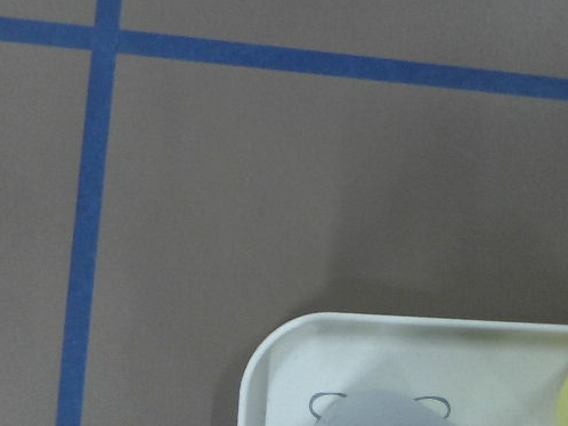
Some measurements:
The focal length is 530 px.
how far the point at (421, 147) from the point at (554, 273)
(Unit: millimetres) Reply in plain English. The distance separating the point at (421, 147) and the point at (554, 273) is roughly 81 mm.
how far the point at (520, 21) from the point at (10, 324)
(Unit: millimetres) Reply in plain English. The distance separating the point at (520, 21) and the point at (10, 324) is roughly 249 mm.
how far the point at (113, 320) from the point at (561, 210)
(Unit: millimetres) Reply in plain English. The distance separating the point at (113, 320) and the point at (561, 210) is roughly 197 mm.
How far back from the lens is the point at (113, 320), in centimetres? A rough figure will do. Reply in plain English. The point at (113, 320) appears at a camera distance of 22 cm.
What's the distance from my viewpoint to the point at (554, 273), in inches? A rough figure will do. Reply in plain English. The distance between the lens and the point at (554, 273) is 9 in.
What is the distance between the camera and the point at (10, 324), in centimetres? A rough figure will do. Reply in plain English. The point at (10, 324) has a depth from the camera of 21 cm.
